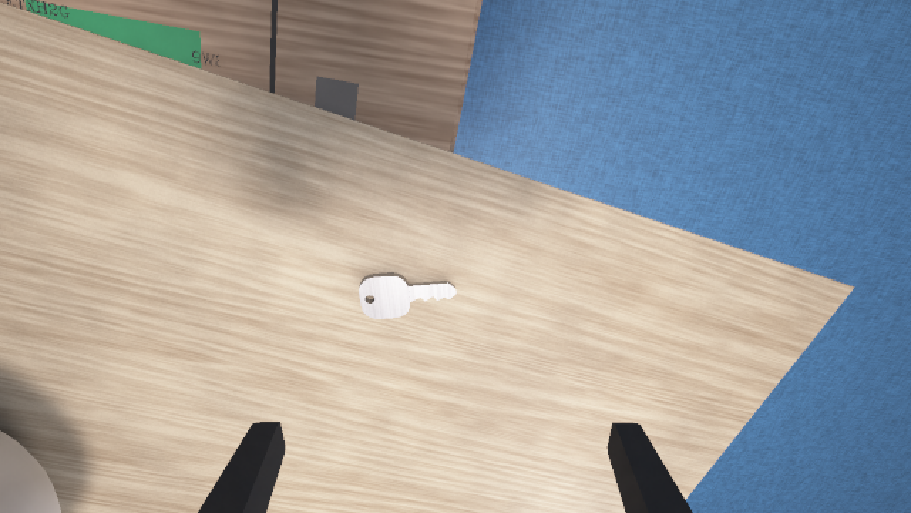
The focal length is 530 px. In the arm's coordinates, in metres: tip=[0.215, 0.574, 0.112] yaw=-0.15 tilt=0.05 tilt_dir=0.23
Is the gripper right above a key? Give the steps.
Key: pixel (397, 294)
Spot straight below the gripper: (436, 263)
Error right in the picture ~ -0.016 m
Error up in the picture ~ -0.013 m
Picture right, in the arm's axes = (cos(yaw), sin(yaw)) = (cos(-0.15), sin(-0.15)) = (0.989, -0.149)
Picture up, in the arm's axes = (-sin(yaw), cos(yaw)) = (0.149, 0.989)
Move = error right * picture right + error up * picture up = -0.016 * (0.989, -0.149) + (-0.013) * (0.149, 0.989) = (-0.018, -0.010) m
Target = tip + move = (0.215, 0.574) + (-0.018, -0.010) = (0.197, 0.564) m
Length of the move = sqrt((-0.018)**2 + (-0.010)**2) = 0.021 m
Lined up (within 0.02 m)? 0.021 >= 0.02, so no
